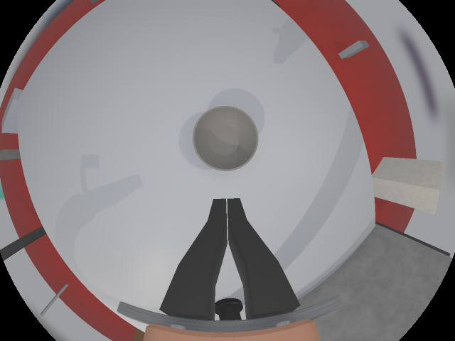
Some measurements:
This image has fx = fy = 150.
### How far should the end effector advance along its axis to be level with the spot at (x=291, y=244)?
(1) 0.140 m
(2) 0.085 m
1

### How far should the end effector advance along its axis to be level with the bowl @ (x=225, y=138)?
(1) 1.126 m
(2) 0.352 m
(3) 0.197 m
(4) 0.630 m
3

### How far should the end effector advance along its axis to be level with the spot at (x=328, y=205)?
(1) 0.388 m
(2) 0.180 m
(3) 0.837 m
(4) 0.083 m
2

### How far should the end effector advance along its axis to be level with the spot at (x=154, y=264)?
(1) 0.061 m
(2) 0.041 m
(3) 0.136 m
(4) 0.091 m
4

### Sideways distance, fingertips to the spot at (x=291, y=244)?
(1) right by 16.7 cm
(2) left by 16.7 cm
1

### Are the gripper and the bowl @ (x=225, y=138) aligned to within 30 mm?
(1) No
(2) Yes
2

